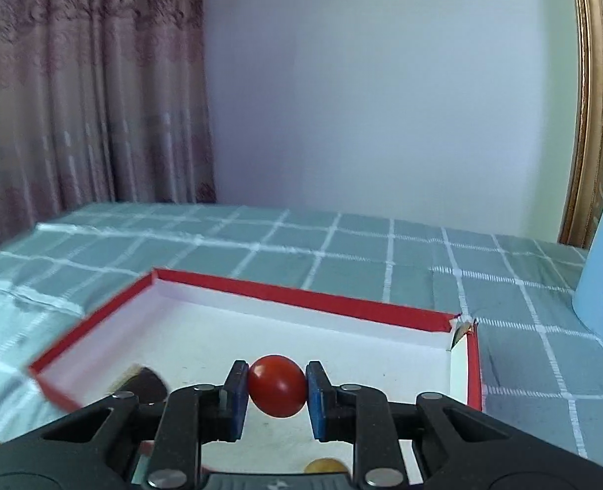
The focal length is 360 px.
Which one is farther, camera-wise: the red tray at column 330, row 300 or point column 336, row 242? -> The more distant is point column 336, row 242.
What's the depth to point column 552, row 275, in cm? -> Estimated at 44.8 cm.
I'm trying to figure out if the small red tomato at column 276, row 392 or point column 542, row 104 is closer to the camera. Which? -> the small red tomato at column 276, row 392
Let me know the depth of point column 241, row 8. Answer in cm. -> About 109.6 cm.
Depth-wise, point column 476, row 116 or point column 151, row 240: which comes first? -> point column 151, row 240
What depth would a depth sensor at the camera report for point column 535, row 338, in cm? -> It's roughly 31.8 cm from the lens.
what is distance between the red tray at column 330, row 300 and the small red tomato at column 276, row 392
Answer in cm. -> That's roughly 21.5 cm.
